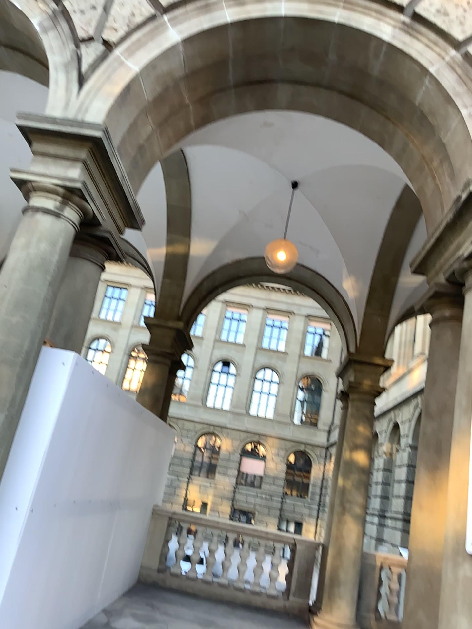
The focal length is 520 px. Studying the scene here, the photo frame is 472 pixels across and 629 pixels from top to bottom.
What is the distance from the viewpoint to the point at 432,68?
362cm

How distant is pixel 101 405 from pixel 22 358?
44.9 inches

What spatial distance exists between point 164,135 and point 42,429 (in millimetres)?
2695

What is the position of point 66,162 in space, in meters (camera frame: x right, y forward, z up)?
(-1.16, 3.60, 1.00)

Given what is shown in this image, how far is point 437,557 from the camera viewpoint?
3.07 meters

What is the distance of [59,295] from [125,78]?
164cm

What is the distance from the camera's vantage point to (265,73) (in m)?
4.42

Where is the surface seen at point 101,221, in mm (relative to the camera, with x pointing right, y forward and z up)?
(-991, 3854, 640)

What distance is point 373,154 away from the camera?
475 cm

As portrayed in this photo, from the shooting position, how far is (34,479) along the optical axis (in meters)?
3.22

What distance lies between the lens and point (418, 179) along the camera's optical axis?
14.3 ft

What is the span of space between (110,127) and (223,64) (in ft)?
3.54

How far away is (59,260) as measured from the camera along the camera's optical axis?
3.51 meters

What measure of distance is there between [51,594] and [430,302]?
3554mm

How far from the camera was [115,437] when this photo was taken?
15.8ft

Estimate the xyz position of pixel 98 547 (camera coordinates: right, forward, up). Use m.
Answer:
(-1.27, 4.84, -2.23)

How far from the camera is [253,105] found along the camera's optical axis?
4.75 metres

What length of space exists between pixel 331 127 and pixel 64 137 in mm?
2421
